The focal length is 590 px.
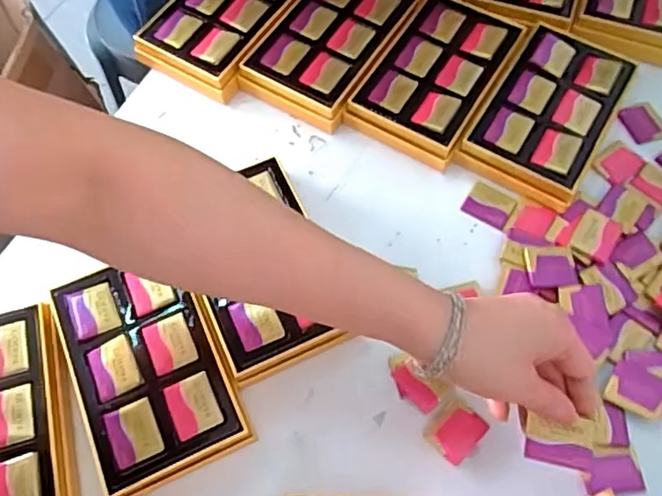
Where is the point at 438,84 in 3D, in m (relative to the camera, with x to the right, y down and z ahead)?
(0.097, -0.149, 0.532)

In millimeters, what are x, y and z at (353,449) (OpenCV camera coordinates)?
(16, 147, 428)

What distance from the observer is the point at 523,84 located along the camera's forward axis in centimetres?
52.8

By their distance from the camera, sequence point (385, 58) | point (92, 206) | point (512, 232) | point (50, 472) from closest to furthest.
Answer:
point (92, 206) < point (50, 472) < point (512, 232) < point (385, 58)

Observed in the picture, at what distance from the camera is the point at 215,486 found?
0.416 m

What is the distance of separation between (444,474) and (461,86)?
0.330 metres

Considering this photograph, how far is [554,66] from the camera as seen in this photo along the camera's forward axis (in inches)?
21.10

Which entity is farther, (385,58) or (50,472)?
(385,58)

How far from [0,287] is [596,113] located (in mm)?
534

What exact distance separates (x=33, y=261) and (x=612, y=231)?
0.487 m

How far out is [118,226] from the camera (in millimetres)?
292

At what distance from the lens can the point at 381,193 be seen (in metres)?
0.513

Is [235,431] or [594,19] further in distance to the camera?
[594,19]

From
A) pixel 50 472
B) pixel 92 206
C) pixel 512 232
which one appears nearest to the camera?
pixel 92 206

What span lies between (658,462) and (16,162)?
447mm

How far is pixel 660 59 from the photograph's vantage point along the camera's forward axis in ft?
1.855

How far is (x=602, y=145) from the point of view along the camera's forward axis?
1.743ft

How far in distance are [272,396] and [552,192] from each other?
11.24 inches

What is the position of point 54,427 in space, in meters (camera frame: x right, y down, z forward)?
(-0.192, 0.125, 0.407)

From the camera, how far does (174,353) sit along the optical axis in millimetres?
427

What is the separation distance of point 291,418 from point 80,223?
0.227m

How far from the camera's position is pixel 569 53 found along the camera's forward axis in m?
0.550

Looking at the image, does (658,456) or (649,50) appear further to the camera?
(649,50)
